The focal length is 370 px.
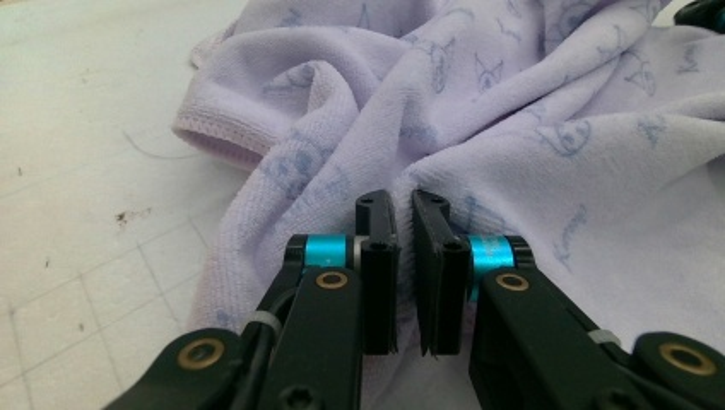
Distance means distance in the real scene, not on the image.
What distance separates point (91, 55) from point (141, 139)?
0.10 metres

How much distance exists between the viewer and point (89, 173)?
0.520 feet

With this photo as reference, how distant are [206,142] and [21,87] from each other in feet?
0.48

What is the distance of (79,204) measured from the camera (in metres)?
0.15

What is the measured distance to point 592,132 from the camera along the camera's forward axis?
0.397 ft

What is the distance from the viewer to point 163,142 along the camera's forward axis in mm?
173

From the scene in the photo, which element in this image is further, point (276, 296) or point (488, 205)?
point (488, 205)

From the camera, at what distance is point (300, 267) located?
8.1 centimetres

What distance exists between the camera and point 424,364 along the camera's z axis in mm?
105

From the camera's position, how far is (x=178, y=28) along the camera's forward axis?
249 mm

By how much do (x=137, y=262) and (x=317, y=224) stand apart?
7.6 cm

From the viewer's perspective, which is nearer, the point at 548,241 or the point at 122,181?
the point at 548,241

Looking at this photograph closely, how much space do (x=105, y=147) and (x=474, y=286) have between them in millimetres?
174

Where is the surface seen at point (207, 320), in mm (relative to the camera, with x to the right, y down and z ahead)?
(-37, 27, 87)

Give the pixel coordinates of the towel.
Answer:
(513,110)

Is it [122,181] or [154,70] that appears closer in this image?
[122,181]

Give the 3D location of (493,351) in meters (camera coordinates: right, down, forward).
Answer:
(0.024, 0.027, 0.069)

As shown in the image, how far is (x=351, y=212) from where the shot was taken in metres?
0.11
